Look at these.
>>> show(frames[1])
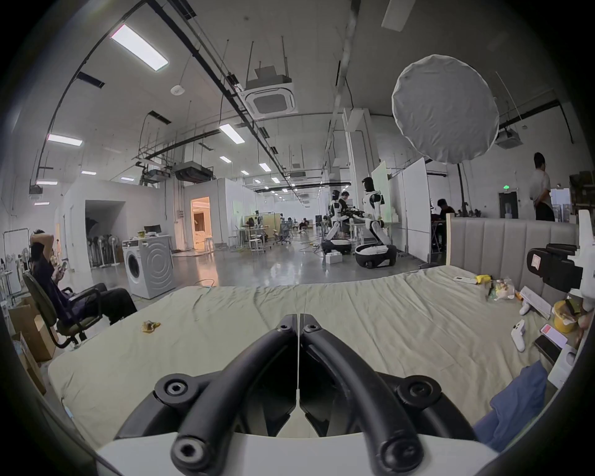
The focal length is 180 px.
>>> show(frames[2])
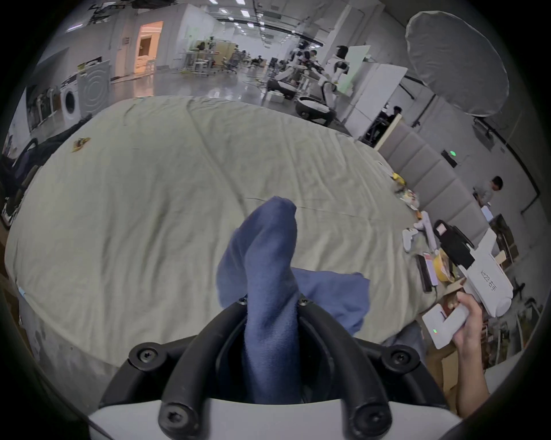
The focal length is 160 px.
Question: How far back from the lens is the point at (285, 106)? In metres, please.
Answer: About 2.74 m.

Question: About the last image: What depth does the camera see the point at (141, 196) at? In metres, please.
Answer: About 0.24 m.

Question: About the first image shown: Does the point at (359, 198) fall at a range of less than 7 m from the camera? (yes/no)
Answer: Yes.

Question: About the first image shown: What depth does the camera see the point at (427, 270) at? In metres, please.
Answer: About 0.99 m.

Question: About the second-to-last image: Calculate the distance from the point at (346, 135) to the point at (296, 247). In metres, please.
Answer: About 4.63 m.

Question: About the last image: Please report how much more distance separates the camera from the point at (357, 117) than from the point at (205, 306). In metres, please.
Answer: About 2.25 m.

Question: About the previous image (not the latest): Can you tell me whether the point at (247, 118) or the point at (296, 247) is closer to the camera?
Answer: The point at (247, 118).

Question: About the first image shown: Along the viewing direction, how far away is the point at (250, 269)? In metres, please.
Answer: About 3.68 m.

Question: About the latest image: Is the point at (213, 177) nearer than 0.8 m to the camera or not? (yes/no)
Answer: Yes.

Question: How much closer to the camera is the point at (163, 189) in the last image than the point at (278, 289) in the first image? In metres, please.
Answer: 0.73 m.

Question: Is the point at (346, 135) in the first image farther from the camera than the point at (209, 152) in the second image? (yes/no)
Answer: Yes.

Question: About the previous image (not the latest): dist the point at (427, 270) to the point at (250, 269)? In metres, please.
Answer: About 3.32 m.

